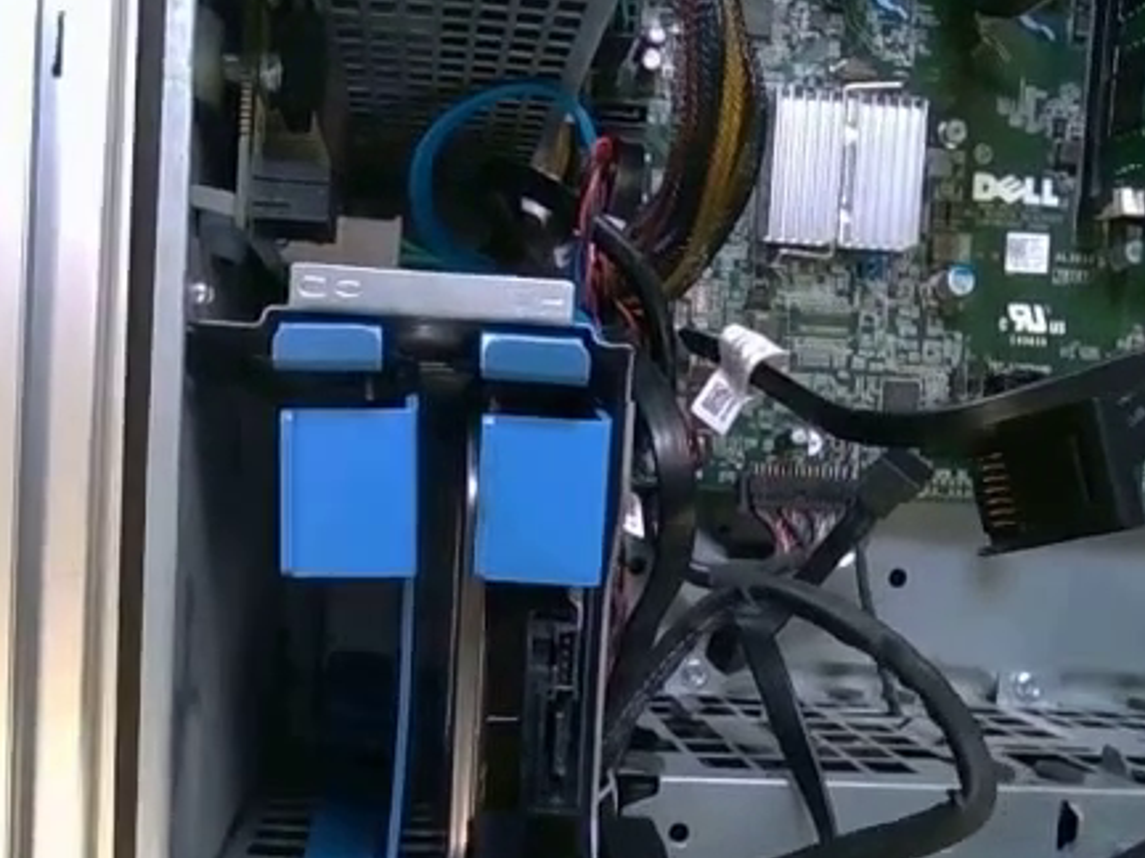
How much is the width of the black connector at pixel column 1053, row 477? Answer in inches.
0.6 in.

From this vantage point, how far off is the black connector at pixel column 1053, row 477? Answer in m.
0.108 m.

